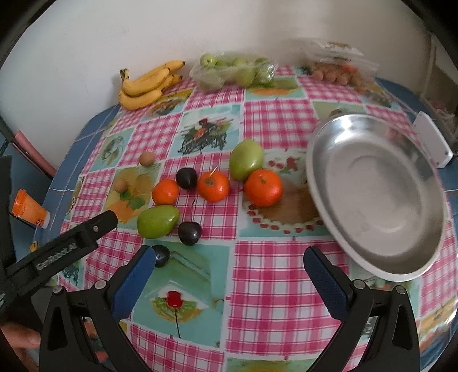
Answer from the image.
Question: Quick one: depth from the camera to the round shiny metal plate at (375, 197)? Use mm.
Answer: Approx. 163 mm

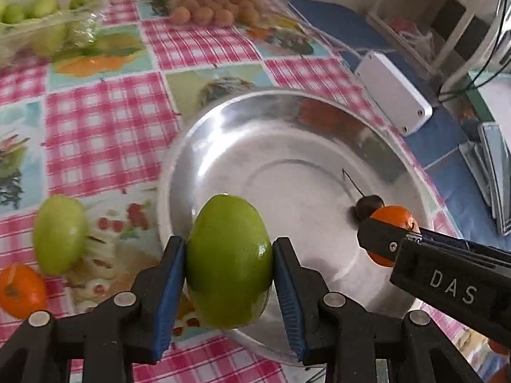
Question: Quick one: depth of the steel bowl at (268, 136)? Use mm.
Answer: Approx. 268 mm

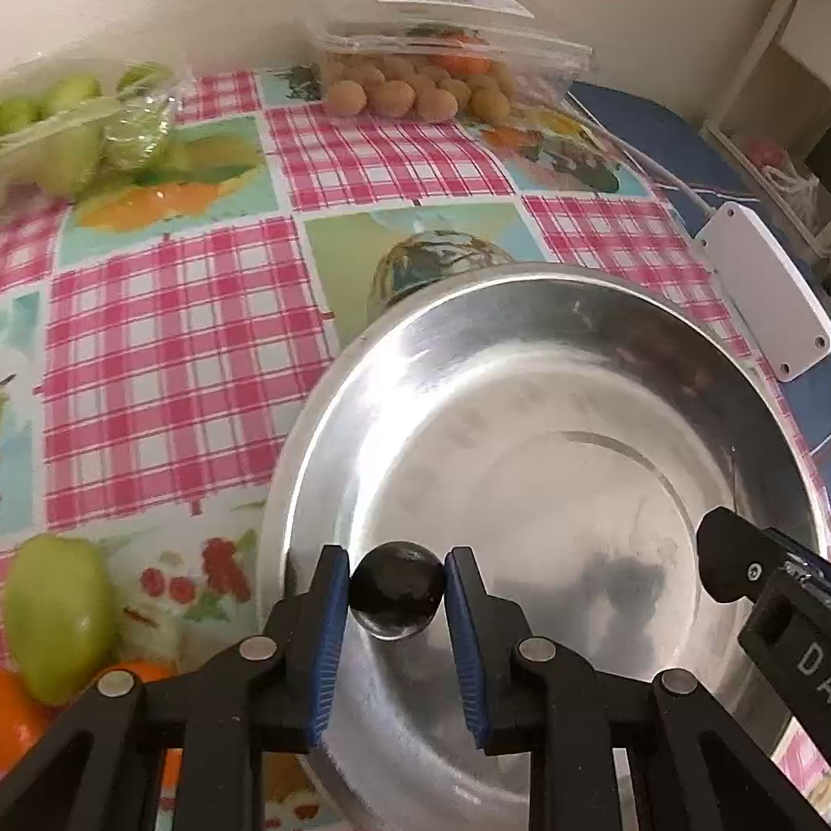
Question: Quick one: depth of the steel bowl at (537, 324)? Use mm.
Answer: Approx. 181 mm

